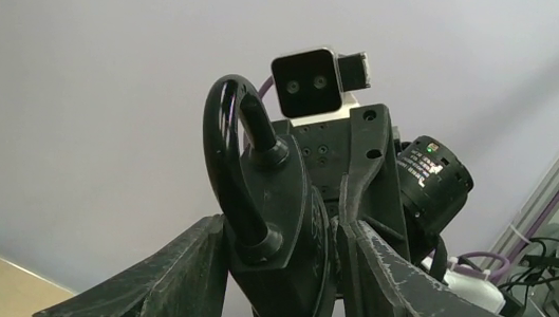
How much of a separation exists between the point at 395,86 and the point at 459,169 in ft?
1.21

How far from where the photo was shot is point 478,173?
69.2 centimetres

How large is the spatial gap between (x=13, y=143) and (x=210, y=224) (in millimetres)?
692

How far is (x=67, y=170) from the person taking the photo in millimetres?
718

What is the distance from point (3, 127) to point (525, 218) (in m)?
0.81

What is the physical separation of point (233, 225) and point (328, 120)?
0.16m

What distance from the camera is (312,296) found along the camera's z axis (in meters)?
0.15

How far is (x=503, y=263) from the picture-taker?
0.68 meters

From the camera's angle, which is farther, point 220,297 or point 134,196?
point 134,196

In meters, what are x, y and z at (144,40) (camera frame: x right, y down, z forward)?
(-0.194, -0.170, 0.665)

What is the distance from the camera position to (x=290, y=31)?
0.65 meters

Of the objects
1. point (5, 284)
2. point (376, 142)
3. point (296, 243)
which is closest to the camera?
point (296, 243)

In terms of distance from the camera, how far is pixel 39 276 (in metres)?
0.73

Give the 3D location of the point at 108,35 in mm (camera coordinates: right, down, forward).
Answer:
(-245, -177, 665)

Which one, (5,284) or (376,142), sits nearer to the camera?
(376,142)

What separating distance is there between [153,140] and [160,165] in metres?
0.04

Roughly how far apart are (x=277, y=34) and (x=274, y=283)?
565mm

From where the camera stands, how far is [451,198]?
315 mm

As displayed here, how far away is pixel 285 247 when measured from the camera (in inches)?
5.13

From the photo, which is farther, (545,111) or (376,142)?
(545,111)

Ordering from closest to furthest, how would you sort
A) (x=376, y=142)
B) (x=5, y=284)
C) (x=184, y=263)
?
(x=184, y=263)
(x=376, y=142)
(x=5, y=284)

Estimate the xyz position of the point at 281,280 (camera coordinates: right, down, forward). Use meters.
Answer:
(0.001, 0.035, 0.131)

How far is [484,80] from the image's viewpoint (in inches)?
25.88
